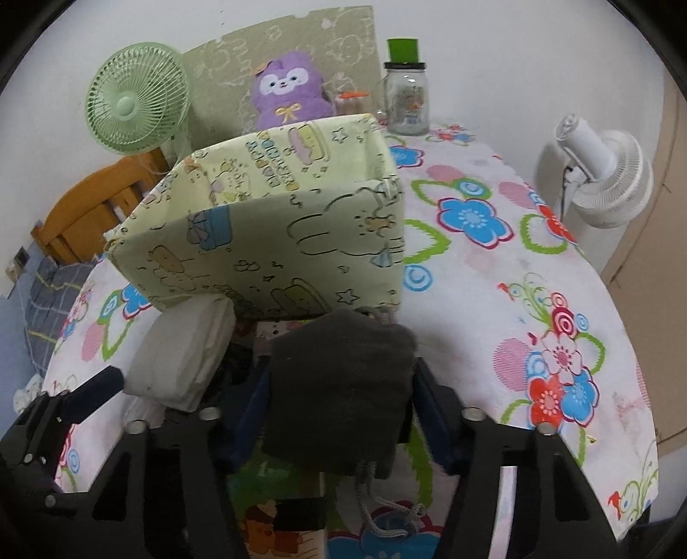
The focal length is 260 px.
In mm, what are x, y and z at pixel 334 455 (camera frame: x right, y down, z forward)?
(-3, 64, 92)

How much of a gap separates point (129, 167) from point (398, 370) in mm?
781

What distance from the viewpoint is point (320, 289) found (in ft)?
0.52

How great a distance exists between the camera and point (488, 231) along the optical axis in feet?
0.72

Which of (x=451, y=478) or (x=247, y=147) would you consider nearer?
(x=451, y=478)

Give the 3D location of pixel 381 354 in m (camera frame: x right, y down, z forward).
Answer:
(0.016, 0.024, 0.102)

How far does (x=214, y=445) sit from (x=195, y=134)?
26.70 inches

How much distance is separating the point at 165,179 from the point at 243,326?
0.506ft

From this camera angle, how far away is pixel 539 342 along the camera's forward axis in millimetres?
146

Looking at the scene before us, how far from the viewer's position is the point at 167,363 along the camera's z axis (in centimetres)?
11.5

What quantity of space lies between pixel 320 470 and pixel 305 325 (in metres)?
0.07

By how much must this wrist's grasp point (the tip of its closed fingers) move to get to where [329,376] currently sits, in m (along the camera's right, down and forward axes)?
(-0.006, -0.005, -0.030)

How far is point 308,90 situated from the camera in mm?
361

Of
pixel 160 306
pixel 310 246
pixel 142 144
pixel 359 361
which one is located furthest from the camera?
pixel 142 144

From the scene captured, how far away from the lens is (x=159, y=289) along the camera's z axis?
0.15 metres

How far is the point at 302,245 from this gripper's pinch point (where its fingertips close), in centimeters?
6.5

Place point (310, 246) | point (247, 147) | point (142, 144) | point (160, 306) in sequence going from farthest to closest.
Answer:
point (142, 144)
point (247, 147)
point (160, 306)
point (310, 246)

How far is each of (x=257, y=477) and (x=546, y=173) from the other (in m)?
0.89

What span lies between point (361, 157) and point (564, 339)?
23.4 centimetres

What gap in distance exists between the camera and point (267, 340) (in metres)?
0.15

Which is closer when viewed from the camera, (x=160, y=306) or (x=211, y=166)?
(x=160, y=306)

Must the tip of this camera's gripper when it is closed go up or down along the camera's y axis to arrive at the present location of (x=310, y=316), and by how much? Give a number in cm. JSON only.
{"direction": "up", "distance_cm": 2.1}

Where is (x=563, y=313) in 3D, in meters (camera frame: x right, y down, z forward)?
(0.176, 0.015, 0.155)

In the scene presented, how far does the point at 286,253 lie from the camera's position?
0.14m

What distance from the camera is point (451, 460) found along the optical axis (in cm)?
6.1

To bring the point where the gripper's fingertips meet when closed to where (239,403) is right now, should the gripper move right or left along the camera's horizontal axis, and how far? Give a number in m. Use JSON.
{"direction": "left", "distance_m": 0.036}
